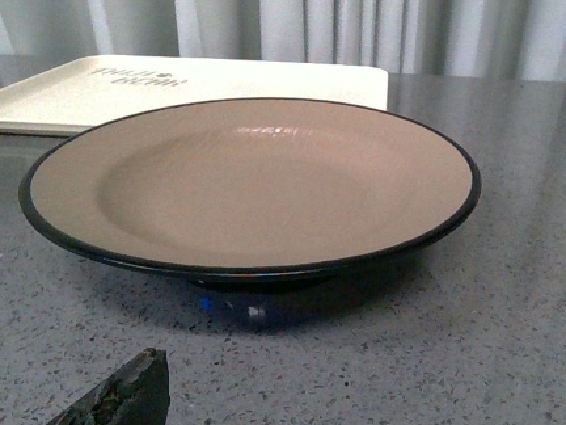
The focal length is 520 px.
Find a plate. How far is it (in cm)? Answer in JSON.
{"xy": [228, 189], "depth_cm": 31.0}
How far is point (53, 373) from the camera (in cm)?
20.3
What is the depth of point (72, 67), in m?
0.64
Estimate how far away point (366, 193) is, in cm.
29.8
